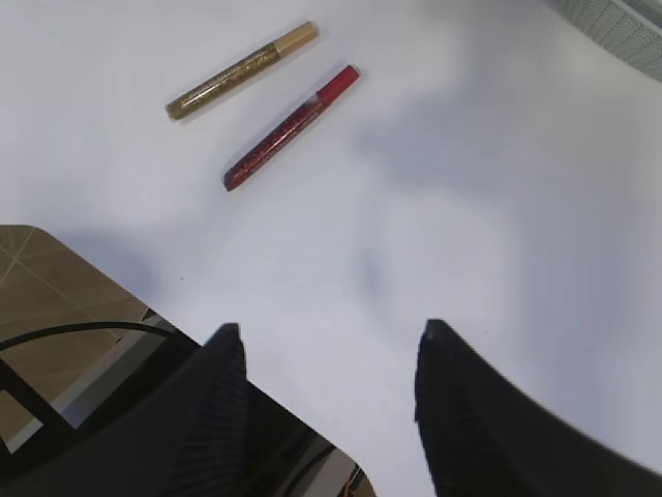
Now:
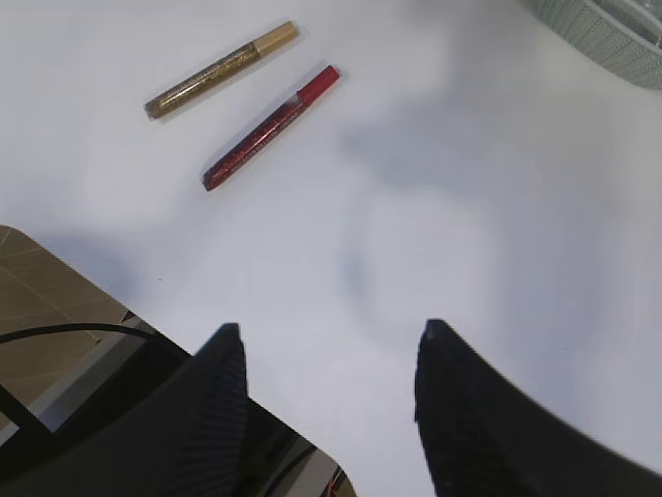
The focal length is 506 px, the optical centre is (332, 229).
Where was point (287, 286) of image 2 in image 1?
[306, 285]
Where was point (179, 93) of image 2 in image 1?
[200, 94]
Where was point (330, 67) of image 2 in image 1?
[350, 67]
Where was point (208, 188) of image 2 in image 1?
[228, 189]
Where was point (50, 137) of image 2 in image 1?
[74, 138]
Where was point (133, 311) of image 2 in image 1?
[153, 308]
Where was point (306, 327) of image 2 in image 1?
[325, 327]
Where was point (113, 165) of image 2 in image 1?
[135, 165]
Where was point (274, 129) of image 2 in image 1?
[294, 129]
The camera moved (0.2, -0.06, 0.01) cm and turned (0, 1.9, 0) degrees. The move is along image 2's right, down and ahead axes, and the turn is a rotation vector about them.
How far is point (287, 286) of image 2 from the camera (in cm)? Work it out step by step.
Same point in image 1: (306, 285)
Lens distortion: small
Without the rotation = (306, 285) rotated by (0, -1.9, 0) degrees = (289, 285)
Shift in x = 289 - 287 = 2 px, too small to triangulate
Depth ≈ 38.1 cm
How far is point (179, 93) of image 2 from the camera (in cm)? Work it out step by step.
Same point in image 1: (200, 94)
Lens distortion: small
Without the rotation = (200, 94) rotated by (0, -1.9, 0) degrees = (182, 93)
Shift in x = 182 - 179 = 3 px, too small to triangulate
Depth ≈ 38.2 cm
